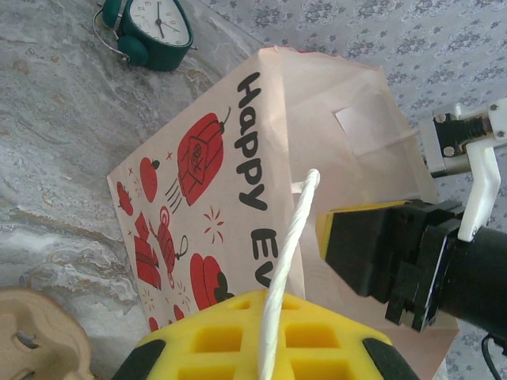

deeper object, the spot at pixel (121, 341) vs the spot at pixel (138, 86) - The spot at pixel (138, 86).
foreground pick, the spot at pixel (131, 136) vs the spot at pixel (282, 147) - The spot at pixel (282, 147).
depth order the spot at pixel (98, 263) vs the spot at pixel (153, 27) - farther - The spot at pixel (153, 27).
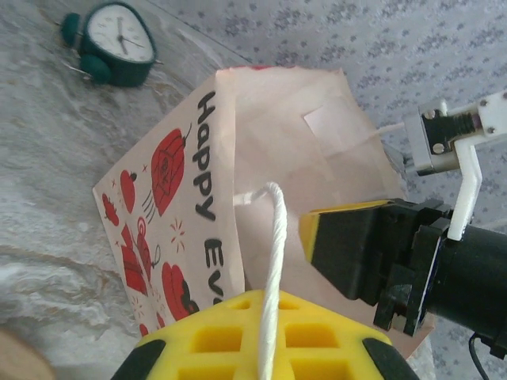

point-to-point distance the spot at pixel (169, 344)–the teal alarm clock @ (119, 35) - 15.9 inches.
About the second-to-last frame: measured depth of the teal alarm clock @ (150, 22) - 14.7 inches.
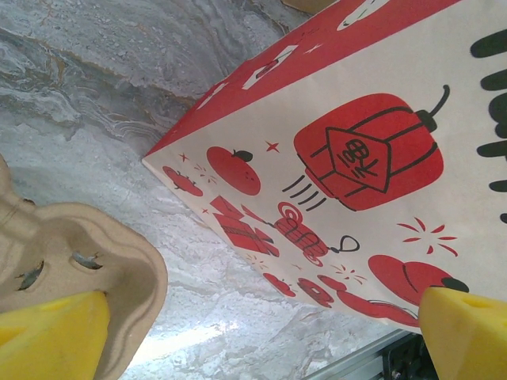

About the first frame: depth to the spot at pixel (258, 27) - 21.8 inches.
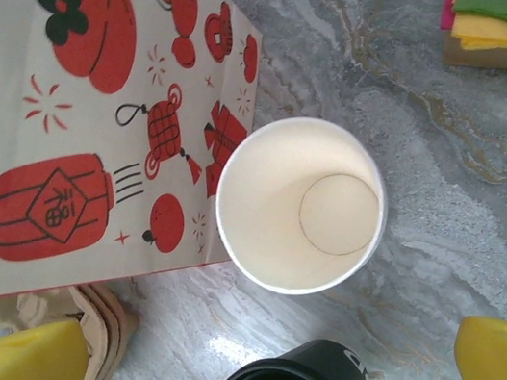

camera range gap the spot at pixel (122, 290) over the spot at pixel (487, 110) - 5.1 inches.
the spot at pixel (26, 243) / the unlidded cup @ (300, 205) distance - 7.5 inches.
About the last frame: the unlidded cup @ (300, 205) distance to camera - 11.5 inches.
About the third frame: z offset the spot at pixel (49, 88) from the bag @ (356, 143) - 4.4 inches.
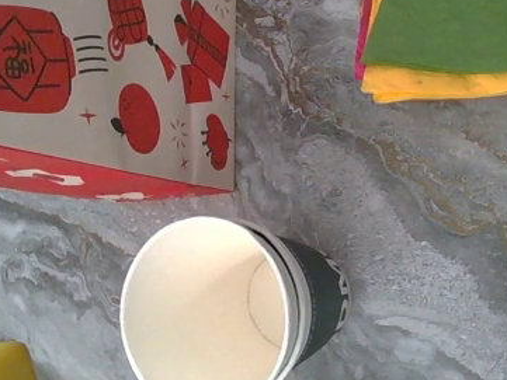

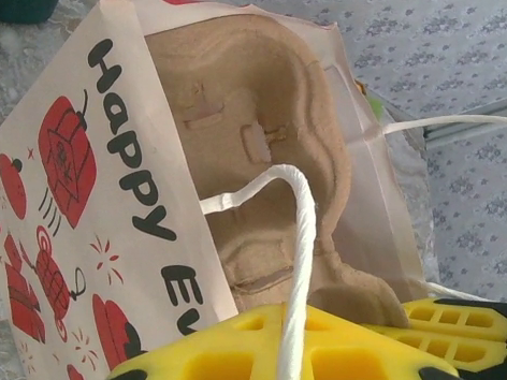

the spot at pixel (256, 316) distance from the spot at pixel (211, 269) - 1.9 inches.
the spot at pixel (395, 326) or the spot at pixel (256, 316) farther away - The spot at pixel (395, 326).
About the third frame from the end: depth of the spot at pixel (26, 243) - 6.1 inches.
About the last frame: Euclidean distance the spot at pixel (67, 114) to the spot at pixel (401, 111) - 30.9 inches.
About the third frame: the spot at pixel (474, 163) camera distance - 3.6 inches.
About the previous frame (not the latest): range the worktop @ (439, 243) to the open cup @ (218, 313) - 5.4 inches.
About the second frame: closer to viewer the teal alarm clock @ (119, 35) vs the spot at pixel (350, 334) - The spot at pixel (350, 334).
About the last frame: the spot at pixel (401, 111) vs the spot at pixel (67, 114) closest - The spot at pixel (67, 114).
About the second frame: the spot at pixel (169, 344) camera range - 2.4 inches.
